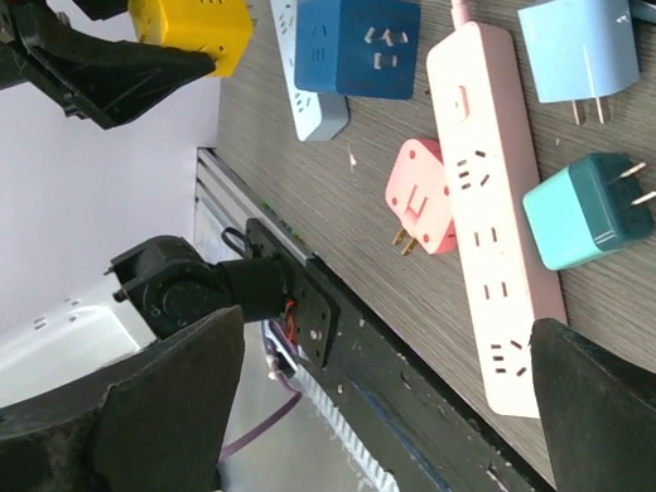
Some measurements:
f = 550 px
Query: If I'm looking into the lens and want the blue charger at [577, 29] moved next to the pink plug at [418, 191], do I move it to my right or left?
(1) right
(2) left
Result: (1) right
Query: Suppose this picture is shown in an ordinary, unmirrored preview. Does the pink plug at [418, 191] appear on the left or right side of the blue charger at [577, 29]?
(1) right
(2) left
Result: (2) left
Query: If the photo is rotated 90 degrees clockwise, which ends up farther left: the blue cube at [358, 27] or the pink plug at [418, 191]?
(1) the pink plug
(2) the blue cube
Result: (1) the pink plug
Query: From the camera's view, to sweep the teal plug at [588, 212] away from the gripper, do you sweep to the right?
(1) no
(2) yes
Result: (2) yes
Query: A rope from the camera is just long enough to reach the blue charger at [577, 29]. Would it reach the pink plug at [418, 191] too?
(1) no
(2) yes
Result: (1) no
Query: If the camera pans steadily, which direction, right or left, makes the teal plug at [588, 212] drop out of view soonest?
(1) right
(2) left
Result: (2) left
